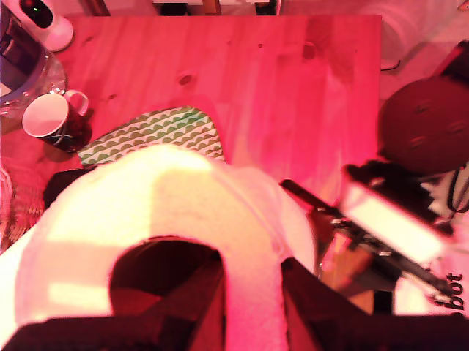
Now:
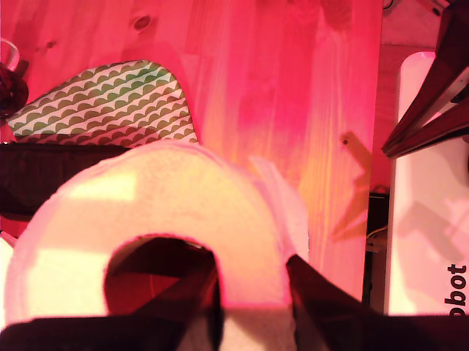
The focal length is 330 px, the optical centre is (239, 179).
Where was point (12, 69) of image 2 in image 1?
[82, 114]
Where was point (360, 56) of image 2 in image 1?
[362, 103]
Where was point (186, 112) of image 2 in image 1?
[219, 146]
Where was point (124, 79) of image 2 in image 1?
[171, 121]
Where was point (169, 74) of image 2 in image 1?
[206, 117]
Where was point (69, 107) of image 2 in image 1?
[127, 142]
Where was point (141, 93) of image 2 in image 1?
[184, 132]
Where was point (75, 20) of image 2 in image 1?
[132, 78]
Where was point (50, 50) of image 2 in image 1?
[111, 100]
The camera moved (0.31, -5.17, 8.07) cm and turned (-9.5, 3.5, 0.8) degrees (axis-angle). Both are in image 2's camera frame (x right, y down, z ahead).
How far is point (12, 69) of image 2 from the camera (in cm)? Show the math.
Match in image 1: (82, 114)
Lens distortion: small
Corrected for the turn = (82, 114) rotated by (9.5, -3.5, -0.8) degrees = (47, 54)
Shift in x = 47 - 12 = 35 px
Pixels from centre = 47 - 239 = -192 px
Depth = (focal length * move right - pixels from centre * move ahead) / shift = (330 * 0.31 - (-192) * 8.07) / 35 = (102.3 - (-1549.44)) / 35 = 1651.74 / 35 = 47.2 cm
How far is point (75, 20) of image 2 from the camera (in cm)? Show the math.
Match in image 1: (132, 78)
Lens distortion: small
Corrected for the turn = (132, 78) rotated by (9.5, -3.5, -0.8) degrees = (99, 13)
Shift in x = 99 - 75 = 24 px
Pixels from centre = 99 - 239 = -140 px
Depth = (focal length * move right - pixels from centre * move ahead) / shift = (330 * 0.31 - (-140) * 8.07) / 24 = (102.3 - (-1129.8)) / 24 = 1232.1 / 24 = 51.3 cm
